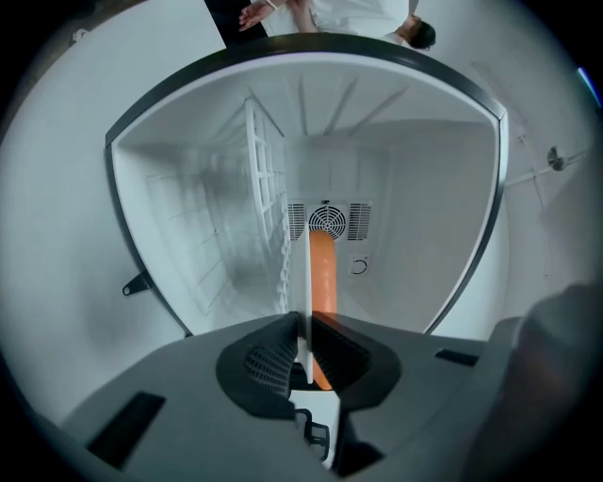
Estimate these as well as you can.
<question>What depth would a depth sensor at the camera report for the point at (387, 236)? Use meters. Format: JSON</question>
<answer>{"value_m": 0.287}</answer>
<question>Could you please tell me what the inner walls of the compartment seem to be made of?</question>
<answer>White plastic</answer>
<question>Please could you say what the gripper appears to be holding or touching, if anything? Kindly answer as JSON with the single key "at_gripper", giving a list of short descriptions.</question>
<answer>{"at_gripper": ["thin white strip", "long orange object"]}</answer>
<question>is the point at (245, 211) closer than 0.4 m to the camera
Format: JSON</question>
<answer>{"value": true}</answer>
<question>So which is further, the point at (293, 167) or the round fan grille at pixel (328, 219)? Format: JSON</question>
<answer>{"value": "round fan grille at pixel (328, 219)"}</answer>
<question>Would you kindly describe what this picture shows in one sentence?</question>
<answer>A wide-angle view looks past a dark two-fingered gripper into a white, box-like compartment with a white grid rack, a round fan grille between slotted vents, and a long orange object, while part of a person shows at the top edge.</answer>
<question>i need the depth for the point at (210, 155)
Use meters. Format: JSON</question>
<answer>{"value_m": 0.235}</answer>
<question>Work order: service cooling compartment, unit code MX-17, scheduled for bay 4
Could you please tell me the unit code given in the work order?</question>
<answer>MX-17</answer>
